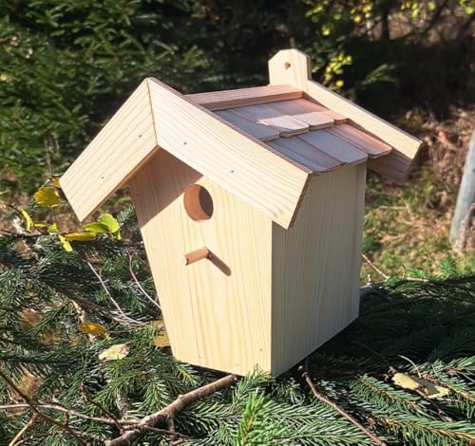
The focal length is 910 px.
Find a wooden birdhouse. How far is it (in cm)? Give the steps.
Position in the image: (246, 209)
Edge pixels: (198, 95), (306, 354)
Size in pixels = √((306 - 198)² + (354 - 95)²) = 281 px
Physical size ≈ 26.9 cm
Depth = focal length · physical size / size in pixels = 910 · 26.9 / 281 = 87.1 cm
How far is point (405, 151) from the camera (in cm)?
96.6
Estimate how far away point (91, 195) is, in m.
0.87
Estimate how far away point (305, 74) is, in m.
1.00
